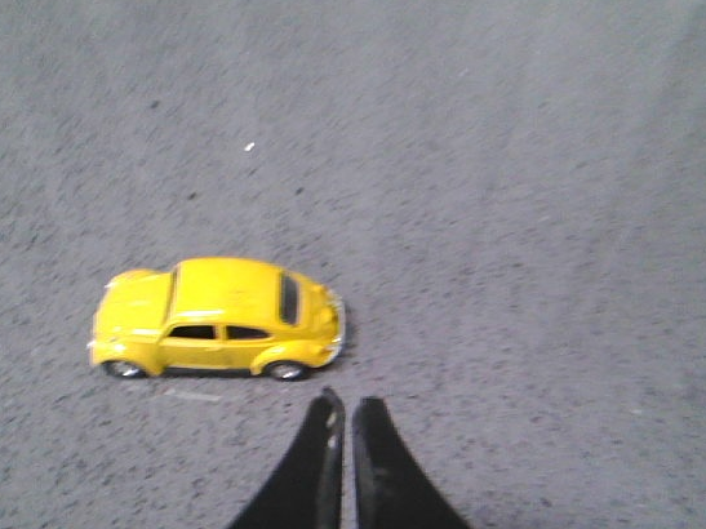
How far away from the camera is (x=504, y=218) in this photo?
1.150 ft

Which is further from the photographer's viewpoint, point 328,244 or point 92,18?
point 92,18

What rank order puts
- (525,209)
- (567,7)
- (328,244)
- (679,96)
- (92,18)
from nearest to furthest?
1. (328,244)
2. (525,209)
3. (679,96)
4. (92,18)
5. (567,7)

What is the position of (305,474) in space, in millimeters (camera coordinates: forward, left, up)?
(85, 6, -28)

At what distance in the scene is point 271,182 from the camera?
1.189ft

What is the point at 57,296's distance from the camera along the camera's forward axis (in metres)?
0.30

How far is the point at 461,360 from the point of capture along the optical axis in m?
0.29

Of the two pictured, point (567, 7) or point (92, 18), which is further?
point (567, 7)

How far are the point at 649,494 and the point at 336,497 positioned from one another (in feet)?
0.71

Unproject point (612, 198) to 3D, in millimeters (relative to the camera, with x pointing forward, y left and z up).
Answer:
(365, -148, 38)

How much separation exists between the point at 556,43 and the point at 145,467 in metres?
0.40

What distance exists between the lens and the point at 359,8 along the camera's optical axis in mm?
498

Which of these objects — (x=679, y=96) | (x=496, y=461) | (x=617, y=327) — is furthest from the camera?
(x=679, y=96)

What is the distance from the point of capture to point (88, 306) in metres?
0.30

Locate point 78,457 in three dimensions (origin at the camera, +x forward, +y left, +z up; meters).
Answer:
(0.253, 0.110, -0.077)

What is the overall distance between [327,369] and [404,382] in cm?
3.5

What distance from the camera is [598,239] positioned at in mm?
343

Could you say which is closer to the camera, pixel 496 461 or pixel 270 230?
pixel 496 461

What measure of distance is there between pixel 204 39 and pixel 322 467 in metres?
0.43

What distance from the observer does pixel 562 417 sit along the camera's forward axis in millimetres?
273

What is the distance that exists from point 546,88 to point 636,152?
0.08m

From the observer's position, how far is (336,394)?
0.28 metres

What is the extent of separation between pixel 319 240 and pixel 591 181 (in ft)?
0.55
